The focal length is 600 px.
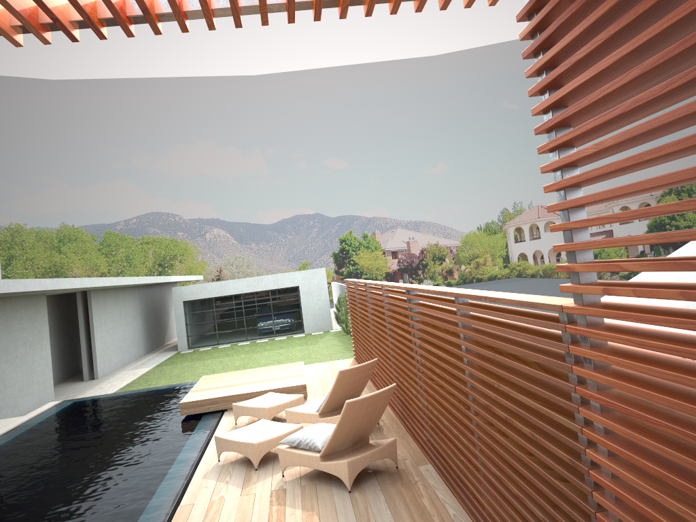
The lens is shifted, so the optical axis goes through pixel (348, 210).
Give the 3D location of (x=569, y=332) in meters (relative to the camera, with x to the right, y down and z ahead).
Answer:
(0.93, 0.51, 2.51)

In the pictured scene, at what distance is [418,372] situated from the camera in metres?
6.01

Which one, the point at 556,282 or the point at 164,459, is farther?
the point at 556,282

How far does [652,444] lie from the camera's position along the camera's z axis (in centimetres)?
200

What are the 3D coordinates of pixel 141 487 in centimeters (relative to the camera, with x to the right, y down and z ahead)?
(-218, 292, 634)

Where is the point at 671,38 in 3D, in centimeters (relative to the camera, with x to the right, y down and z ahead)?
(96, -51, 179)

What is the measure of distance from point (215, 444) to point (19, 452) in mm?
3196

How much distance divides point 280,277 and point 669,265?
1005 inches

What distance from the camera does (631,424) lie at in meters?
2.21

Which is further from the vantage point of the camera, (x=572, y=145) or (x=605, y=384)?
(x=572, y=145)

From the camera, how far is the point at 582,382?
8.47 ft

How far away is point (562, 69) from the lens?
7.57 feet

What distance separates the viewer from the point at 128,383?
18.2 meters

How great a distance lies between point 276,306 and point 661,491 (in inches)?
1001

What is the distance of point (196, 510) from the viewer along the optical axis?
5.46 meters

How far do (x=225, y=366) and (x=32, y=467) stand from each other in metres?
11.8

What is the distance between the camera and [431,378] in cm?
563

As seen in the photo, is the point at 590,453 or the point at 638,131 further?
the point at 590,453

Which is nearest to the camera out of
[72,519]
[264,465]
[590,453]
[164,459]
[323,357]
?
[590,453]

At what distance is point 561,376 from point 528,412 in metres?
0.51

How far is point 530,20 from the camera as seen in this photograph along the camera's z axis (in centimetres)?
261

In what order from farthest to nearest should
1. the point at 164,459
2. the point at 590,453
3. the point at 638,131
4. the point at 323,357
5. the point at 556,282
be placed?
the point at 556,282, the point at 323,357, the point at 164,459, the point at 590,453, the point at 638,131

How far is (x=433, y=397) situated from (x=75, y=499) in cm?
387
